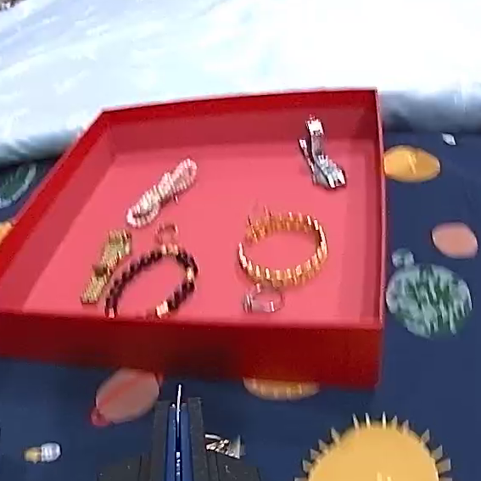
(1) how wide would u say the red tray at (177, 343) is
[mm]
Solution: 249 millimetres
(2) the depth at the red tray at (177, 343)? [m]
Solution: 0.258 metres
